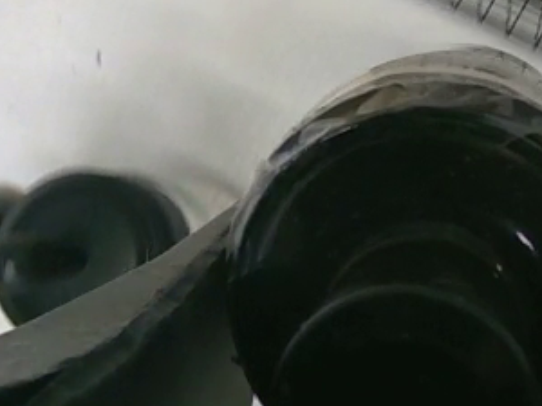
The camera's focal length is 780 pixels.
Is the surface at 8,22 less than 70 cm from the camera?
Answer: yep
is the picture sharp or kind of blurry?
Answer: it's kind of blurry and low quality, with soft edges.
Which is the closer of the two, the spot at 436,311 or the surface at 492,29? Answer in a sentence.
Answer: From the camera's viewpoint, the closer of the spot at 436,311 and the surface at 492,29 is the spot at 436,311.
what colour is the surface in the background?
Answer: it's a whitish, light grey colour.
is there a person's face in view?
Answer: no, there's no face
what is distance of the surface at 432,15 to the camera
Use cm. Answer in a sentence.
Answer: The distance between the camera and the surface at 432,15 comes out to 36.6 cm.
